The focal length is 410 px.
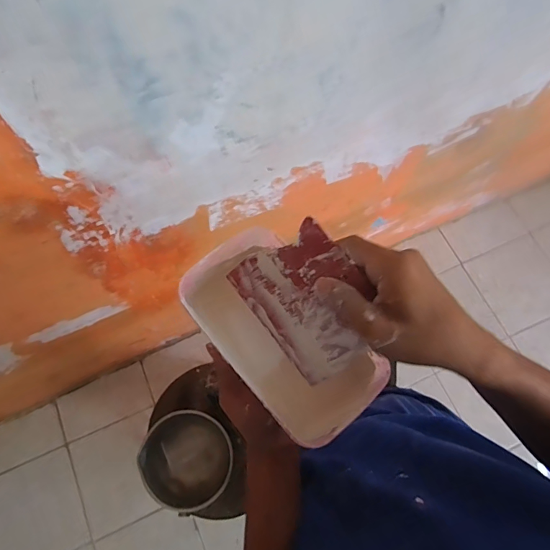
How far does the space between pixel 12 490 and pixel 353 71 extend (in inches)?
59.17

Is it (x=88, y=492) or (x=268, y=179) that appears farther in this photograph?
(x=88, y=492)

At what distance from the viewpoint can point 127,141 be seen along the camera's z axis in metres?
0.488

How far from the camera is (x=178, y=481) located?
2.831ft

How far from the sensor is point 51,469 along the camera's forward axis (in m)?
1.294

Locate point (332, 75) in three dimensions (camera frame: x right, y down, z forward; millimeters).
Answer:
(77, -266, 542)

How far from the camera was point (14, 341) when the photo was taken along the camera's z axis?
2.839 feet

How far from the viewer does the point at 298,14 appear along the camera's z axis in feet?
1.399

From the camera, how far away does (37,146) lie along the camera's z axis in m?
0.434

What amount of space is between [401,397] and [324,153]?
426 mm

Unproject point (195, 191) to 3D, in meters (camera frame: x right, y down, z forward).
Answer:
(-0.126, -0.132, 0.647)

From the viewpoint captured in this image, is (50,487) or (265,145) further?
(50,487)

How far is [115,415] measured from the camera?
135.3 cm

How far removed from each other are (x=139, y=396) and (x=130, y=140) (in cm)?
109.5

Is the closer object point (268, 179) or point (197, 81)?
point (197, 81)

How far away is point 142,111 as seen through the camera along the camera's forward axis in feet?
1.495

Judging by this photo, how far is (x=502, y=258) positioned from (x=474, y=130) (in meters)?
0.784

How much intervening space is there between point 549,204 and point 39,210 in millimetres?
1773

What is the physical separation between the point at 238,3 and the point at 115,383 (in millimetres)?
1262

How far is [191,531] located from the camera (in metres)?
1.258

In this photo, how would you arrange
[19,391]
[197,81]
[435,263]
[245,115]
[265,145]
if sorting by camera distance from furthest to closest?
[435,263]
[19,391]
[265,145]
[245,115]
[197,81]

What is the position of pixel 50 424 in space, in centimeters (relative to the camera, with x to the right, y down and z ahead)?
(-73.3, 48.6, 133.1)

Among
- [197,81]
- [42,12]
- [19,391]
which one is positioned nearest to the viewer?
[42,12]
